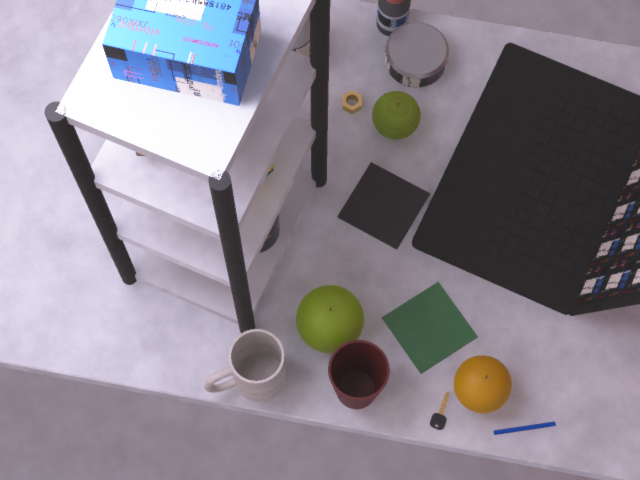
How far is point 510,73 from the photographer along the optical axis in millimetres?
1695

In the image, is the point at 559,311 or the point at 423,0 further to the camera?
the point at 423,0

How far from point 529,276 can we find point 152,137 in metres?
0.633

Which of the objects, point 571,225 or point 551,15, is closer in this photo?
point 571,225

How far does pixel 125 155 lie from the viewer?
4.285 ft

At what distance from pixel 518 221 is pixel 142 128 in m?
0.639

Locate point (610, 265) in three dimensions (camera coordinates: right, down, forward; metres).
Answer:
(0.357, 0.031, 1.546)

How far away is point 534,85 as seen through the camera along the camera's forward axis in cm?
168.9

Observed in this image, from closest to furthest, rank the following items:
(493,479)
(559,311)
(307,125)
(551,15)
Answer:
1. (307,125)
2. (559,311)
3. (493,479)
4. (551,15)

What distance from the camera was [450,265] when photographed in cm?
161.5

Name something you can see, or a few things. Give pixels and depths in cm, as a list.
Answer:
- key [440,416]: 154.5 cm
- nut [351,96]: 168.7 cm

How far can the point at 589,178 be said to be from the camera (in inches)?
64.69

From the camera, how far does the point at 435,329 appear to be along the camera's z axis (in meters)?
1.584

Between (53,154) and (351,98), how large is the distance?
40.3cm

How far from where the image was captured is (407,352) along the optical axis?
61.94 inches

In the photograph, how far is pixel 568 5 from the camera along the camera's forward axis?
2.680 metres

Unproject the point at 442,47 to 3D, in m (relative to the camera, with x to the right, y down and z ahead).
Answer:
(0.164, -0.257, 1.682)

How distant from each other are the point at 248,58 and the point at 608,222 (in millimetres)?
658
